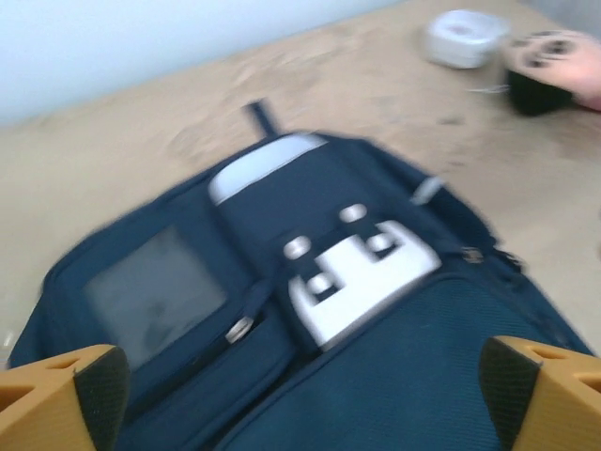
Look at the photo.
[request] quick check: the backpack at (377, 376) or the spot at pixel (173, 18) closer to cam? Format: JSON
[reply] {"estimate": "backpack at (377, 376)"}
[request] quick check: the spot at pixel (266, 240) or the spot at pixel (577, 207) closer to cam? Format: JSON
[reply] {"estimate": "spot at pixel (266, 240)"}
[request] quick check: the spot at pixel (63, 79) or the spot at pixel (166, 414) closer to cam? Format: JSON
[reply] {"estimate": "spot at pixel (166, 414)"}
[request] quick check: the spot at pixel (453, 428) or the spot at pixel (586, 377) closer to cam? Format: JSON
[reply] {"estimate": "spot at pixel (586, 377)"}
